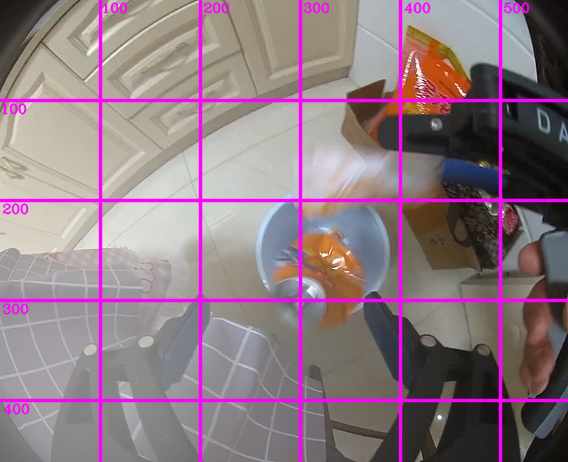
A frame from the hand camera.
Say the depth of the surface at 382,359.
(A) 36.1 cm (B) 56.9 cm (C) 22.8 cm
(B)

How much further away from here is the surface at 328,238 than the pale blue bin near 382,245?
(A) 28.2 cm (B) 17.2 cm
(B)

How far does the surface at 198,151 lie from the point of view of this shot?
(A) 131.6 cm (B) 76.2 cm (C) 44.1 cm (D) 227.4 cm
(B)

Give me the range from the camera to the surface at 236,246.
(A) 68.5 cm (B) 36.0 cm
(A)

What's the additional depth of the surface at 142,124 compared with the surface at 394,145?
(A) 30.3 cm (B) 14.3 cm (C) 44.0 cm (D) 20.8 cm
(C)

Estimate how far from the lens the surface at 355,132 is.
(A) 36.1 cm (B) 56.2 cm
(B)

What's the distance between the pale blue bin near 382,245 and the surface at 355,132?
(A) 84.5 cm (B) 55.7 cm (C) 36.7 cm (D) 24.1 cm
(C)

